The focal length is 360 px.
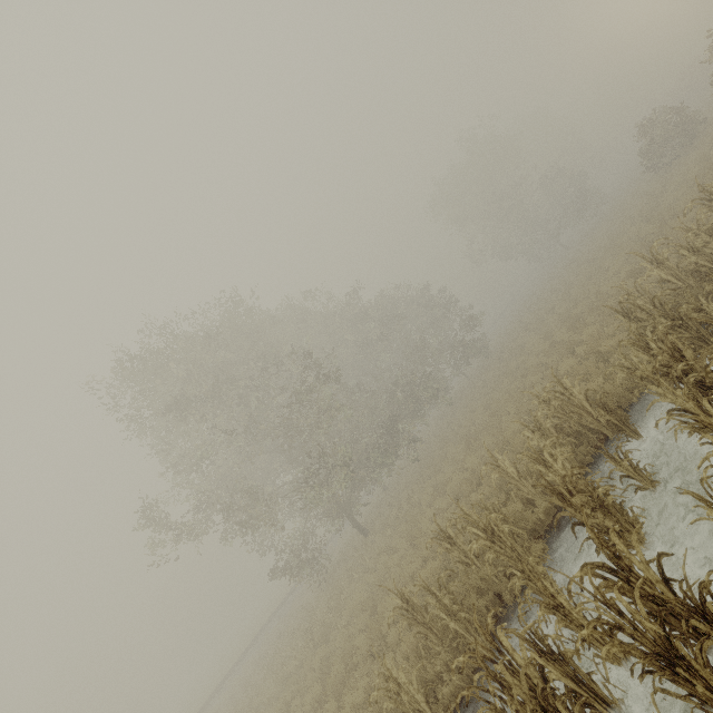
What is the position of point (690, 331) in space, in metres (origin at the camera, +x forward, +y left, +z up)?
(6.50, -6.08, 0.46)

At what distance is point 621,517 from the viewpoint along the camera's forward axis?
5.28 metres

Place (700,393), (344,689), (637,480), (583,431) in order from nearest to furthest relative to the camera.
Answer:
1. (700,393)
2. (637,480)
3. (583,431)
4. (344,689)

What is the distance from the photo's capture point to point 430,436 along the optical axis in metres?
28.7

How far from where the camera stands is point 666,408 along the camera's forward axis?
7102 millimetres

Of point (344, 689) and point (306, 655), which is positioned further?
point (306, 655)

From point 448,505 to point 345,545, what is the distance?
1682 centimetres

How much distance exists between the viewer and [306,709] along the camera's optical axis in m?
10.0

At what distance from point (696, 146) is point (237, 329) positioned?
2923 centimetres

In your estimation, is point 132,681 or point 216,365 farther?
point 132,681

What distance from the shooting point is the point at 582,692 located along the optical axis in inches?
159

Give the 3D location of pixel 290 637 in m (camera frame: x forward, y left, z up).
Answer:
(18.94, 3.52, -14.94)

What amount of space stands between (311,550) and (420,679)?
17.3 meters

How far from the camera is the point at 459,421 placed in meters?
22.8

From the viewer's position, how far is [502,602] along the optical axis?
22.8ft

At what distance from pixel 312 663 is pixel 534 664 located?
11.6 metres

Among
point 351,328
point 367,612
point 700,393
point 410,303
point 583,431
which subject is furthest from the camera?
point 410,303

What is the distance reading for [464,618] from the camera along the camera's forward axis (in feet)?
20.0

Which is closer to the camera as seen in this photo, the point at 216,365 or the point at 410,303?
the point at 216,365
